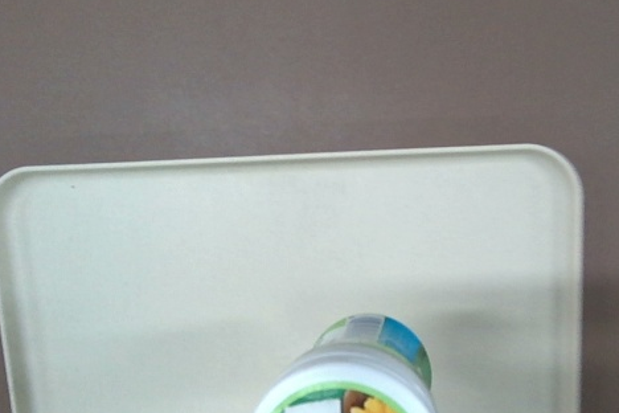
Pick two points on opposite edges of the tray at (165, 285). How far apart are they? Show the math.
Physical size ≈ 38.4 cm
Edge pixels: (2, 338), (579, 327)
Size in the image = √((579 − 2)² + (338 − 327)²) = 577 px
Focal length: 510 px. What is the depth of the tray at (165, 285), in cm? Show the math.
Distance = focal length × physical size ÷ size in the image = 510 × 38.4 ÷ 577 = 33.9 cm
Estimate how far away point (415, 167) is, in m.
0.32
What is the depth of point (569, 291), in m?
0.33
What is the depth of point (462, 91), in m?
0.32
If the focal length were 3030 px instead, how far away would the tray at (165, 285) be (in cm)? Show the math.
Distance = focal length × physical size ÷ size in the image = 3030 × 38.4 ÷ 577 = 201.6 cm
